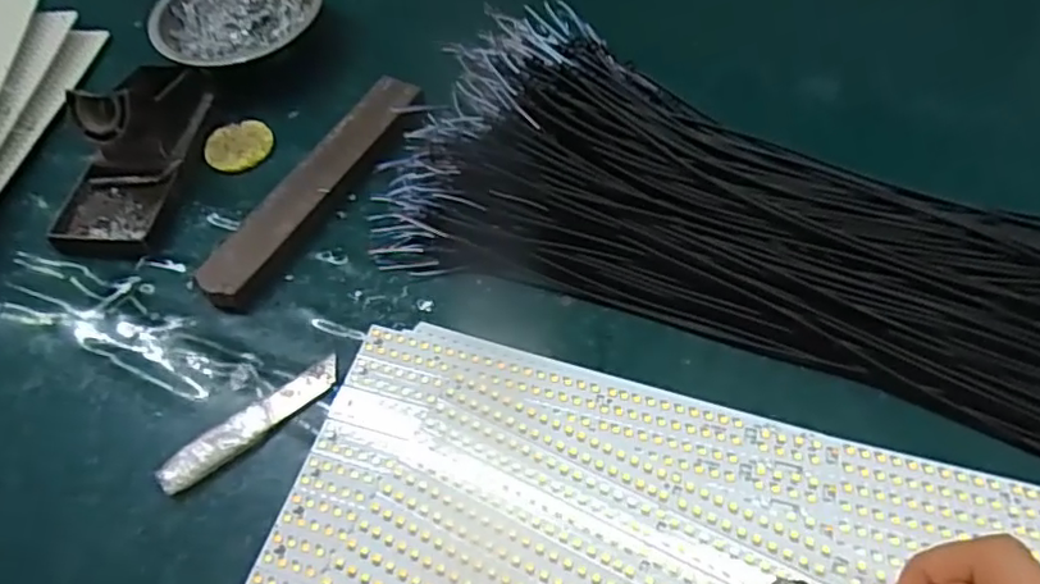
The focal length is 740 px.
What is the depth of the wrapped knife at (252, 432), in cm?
39.1
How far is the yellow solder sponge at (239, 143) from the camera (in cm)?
51.6
